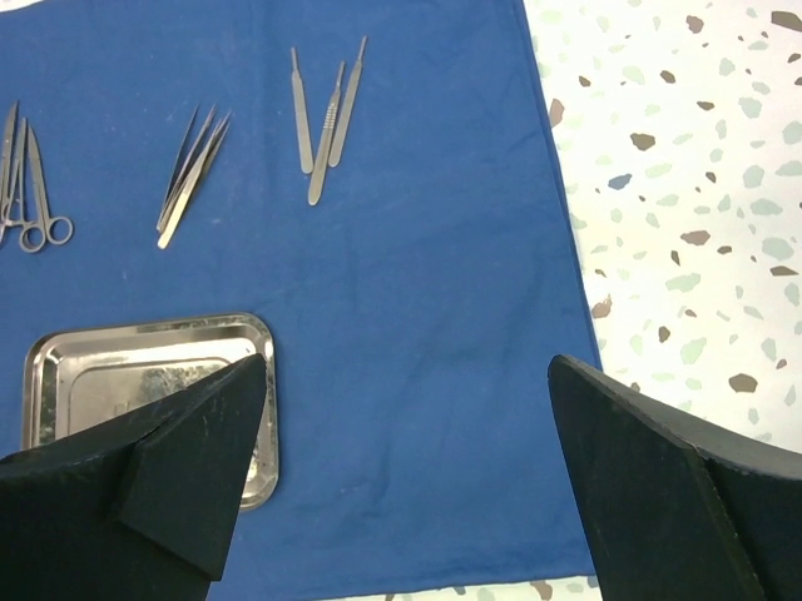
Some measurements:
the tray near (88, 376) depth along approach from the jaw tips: 155 millimetres.
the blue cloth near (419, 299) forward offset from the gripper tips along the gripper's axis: 180 millimetres.
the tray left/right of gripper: Left.
